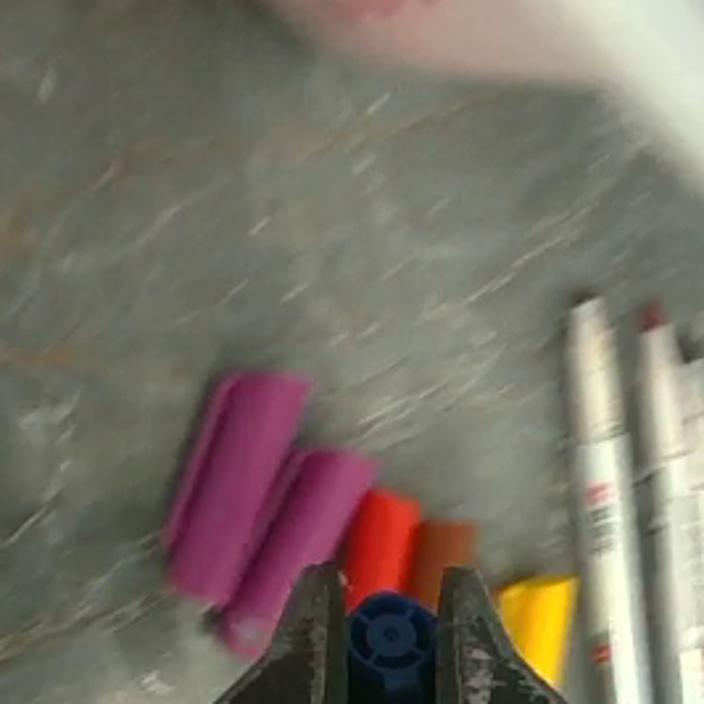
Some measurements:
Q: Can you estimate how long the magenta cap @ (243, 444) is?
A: Approximately 3.9 cm.
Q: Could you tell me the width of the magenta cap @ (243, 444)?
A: The magenta cap @ (243, 444): about 1.5 cm.
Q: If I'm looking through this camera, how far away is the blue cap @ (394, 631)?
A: Around 12.3 cm.
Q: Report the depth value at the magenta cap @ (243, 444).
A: Close to 17.6 cm.
